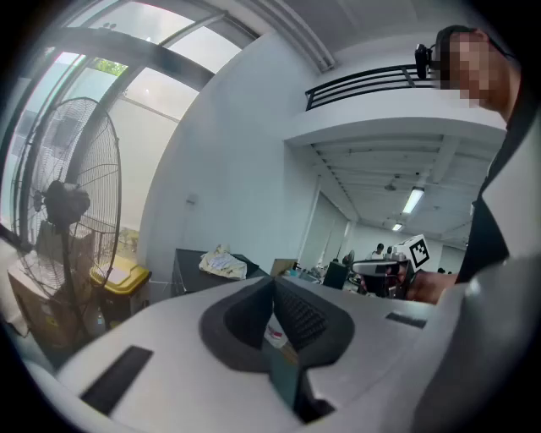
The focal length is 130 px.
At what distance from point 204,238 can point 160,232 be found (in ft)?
1.375

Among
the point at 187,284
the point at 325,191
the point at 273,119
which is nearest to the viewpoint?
the point at 187,284

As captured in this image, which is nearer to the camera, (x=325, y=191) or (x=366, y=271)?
(x=366, y=271)

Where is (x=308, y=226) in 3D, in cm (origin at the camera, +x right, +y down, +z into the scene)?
(72.7, 20.7, 237.5)

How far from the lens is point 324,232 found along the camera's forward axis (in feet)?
11.283

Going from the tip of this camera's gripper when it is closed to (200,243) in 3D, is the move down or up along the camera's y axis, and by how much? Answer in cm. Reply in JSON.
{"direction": "down", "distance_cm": 22.7}

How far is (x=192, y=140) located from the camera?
3.072 feet

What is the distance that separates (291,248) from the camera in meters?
2.170

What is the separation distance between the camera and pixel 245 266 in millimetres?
885

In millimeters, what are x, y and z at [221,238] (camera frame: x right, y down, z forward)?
(-522, 240, 1288)

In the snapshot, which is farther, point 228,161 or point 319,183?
point 319,183

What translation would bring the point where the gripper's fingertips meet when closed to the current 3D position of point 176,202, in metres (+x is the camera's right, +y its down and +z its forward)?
(-0.829, -0.166, 0.840)

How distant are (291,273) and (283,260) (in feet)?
0.877

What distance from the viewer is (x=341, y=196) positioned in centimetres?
339.2

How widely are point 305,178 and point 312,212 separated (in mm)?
673

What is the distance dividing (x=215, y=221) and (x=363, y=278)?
49.39 inches

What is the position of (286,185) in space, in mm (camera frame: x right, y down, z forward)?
(221, -440, 1830)

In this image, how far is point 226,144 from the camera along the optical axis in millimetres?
1155

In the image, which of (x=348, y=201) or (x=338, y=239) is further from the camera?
(x=338, y=239)

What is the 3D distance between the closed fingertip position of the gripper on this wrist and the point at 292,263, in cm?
224.5

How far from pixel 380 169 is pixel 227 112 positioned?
2.459 m

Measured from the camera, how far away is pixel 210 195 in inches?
45.31

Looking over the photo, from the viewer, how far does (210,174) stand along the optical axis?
1.116m

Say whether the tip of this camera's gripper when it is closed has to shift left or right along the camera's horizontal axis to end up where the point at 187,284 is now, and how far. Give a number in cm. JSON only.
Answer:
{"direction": "left", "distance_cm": 39.4}

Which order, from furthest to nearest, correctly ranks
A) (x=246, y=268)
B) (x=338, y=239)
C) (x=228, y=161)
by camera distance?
1. (x=338, y=239)
2. (x=228, y=161)
3. (x=246, y=268)

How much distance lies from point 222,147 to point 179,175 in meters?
0.497

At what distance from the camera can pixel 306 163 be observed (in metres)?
2.084
